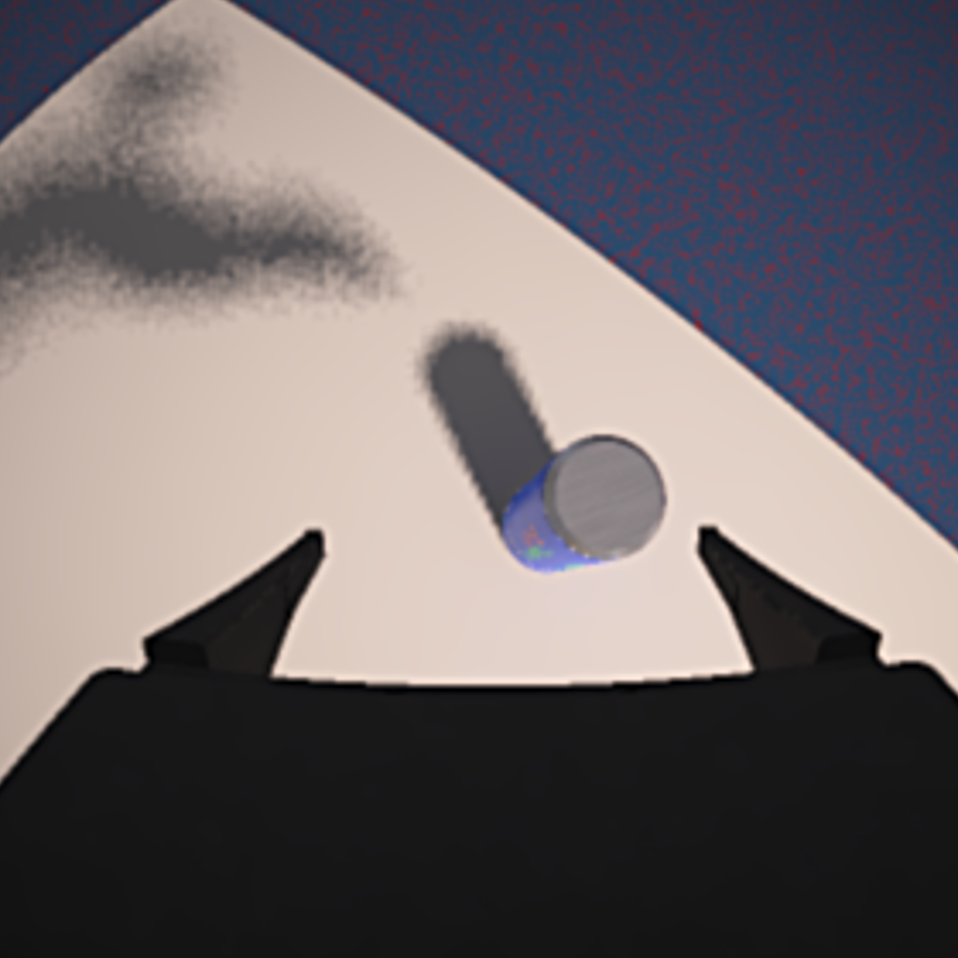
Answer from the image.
right of the claw: the can at pixel (x=586, y=508)? Reply YES or NO. YES
right of the claw: the spot at (x=624, y=597)? Reply YES or NO. YES
right of the claw: the spot at (x=378, y=384)? Reply YES or NO. NO
